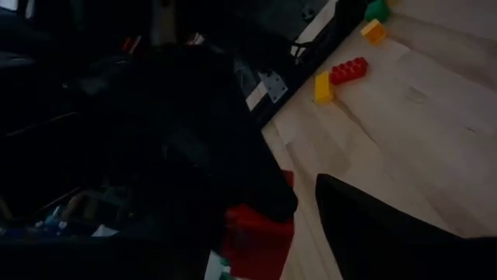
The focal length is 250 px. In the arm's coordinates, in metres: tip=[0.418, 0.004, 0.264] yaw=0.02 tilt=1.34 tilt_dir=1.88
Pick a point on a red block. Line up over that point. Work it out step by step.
Red block: at (258, 240)
Spot straight below the gripper: (273, 185)
Offset right in the image ≈ -0.003 m
Offset up in the image ≈ -0.026 m
Image right, in the arm's axes = (cos(yaw), sin(yaw)) = (cos(0.02), sin(0.02)) = (1.000, 0.020)
Image up, in the arm's axes = (-sin(yaw), cos(yaw)) = (-0.020, 1.000)
Move = offset right · image right + offset up · image up = -0.003 · (1.000, 0.020) + (-0.026) · (-0.020, 1.000) = (-0.002, -0.026) m
Goal = tip + move = (0.418, 0.004) + (-0.002, -0.026) = (0.416, -0.022) m
Length of the move = √((-0.002)² + (-0.026)²) = 0.026 m
Lined up before moving (within 0.02 m)? 0.026 ≥ 0.02, so no
